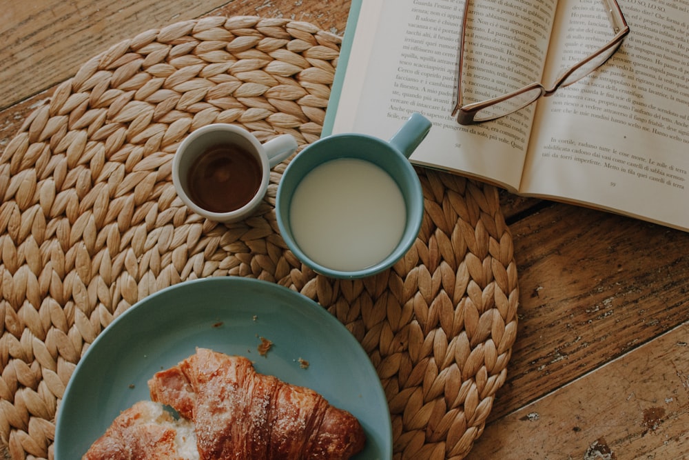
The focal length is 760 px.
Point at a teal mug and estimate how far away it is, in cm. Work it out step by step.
Location: (353, 201)
Endpoints: (299, 259), (428, 121)
Size in the image = √((428 - 299)² + (259 - 121)²) = 189 px
True size ≈ 11.4 cm
Depth = focal length · true size / size in the image = 760 · 11.4 / 189 = 45.8 cm
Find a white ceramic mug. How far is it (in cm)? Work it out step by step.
Location: (226, 170)
Endpoints: (175, 188), (296, 144)
Size in the image = √((296 - 175)² + (188 - 144)²) = 129 px
True size ≈ 8.1 cm
Depth = focal length · true size / size in the image = 760 · 8.1 / 129 = 47.7 cm
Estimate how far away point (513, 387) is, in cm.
50.2
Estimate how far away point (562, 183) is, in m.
0.491
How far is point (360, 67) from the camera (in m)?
0.497
